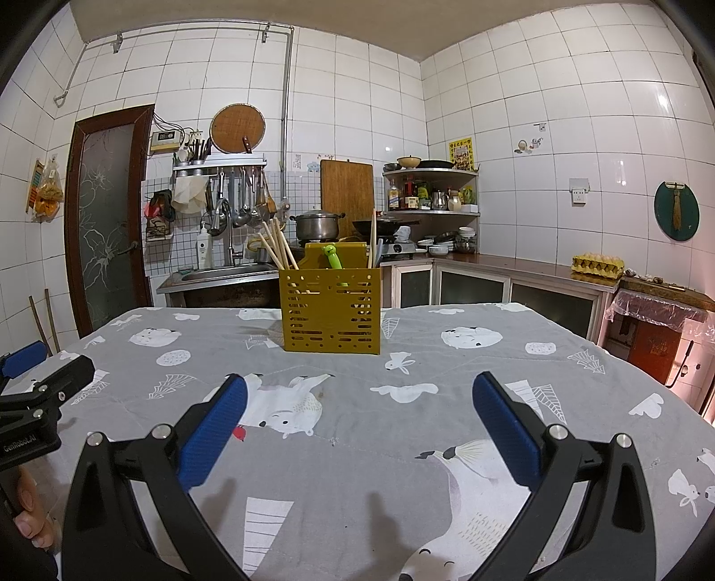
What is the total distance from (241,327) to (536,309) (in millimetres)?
1285

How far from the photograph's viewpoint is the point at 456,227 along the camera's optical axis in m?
2.11

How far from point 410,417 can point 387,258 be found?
4.427ft

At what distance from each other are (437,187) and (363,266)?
6.225 ft

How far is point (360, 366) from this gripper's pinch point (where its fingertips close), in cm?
25.0

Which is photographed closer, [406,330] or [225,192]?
[406,330]

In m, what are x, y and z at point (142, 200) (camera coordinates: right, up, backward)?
(-1.308, 0.565, -1.220)

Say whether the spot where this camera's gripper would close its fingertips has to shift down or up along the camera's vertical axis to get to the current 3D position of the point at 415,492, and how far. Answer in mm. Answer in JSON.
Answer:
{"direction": "down", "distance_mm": 112}

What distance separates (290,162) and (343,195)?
0.45m

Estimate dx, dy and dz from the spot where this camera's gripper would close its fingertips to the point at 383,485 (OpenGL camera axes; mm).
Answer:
(18, -110, -45)

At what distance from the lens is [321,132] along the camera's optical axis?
5.680 ft

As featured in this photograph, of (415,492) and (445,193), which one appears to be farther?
(445,193)

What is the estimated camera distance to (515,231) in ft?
5.55

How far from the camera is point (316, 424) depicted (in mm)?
249

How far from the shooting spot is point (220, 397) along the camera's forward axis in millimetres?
82

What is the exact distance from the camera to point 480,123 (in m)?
1.72

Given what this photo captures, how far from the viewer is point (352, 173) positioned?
1.89 m

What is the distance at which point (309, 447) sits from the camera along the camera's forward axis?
217 millimetres

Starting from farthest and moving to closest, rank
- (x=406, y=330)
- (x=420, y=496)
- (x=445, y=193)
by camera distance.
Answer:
(x=445, y=193), (x=406, y=330), (x=420, y=496)

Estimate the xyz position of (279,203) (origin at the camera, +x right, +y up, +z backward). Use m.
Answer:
(-0.508, 0.581, -1.663)

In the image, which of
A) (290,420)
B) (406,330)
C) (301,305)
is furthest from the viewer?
(406,330)

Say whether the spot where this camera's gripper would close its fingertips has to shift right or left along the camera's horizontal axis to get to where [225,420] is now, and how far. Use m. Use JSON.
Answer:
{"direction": "left", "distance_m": 0.048}

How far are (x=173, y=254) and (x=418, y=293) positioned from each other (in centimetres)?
154.1

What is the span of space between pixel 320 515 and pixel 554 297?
1.32 m

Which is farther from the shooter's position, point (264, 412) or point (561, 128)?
point (561, 128)

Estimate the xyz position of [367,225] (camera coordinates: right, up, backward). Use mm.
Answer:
(56, 418, -1646)

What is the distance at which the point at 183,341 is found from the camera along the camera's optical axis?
1.407 feet
